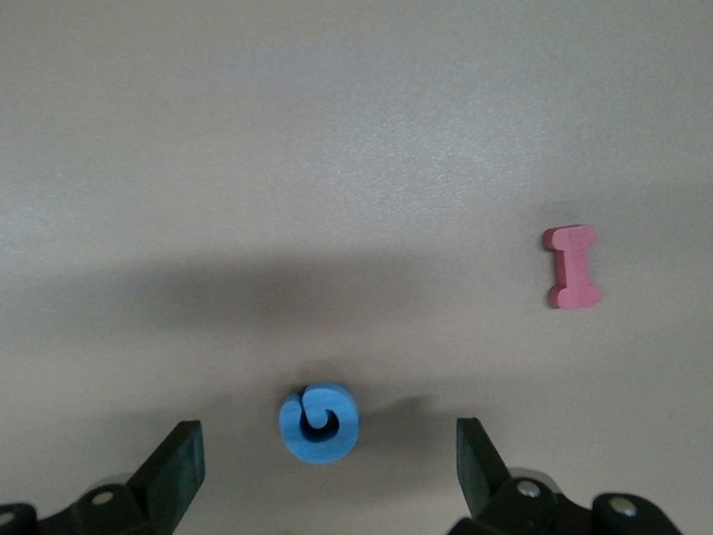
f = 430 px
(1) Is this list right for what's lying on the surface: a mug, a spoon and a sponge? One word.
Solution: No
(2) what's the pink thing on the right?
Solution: A letter I
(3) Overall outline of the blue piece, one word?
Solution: Round
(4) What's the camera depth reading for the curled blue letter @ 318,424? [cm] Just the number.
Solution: 16.9
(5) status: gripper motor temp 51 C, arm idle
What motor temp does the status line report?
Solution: The gripper motor temp is reported as 51 C.
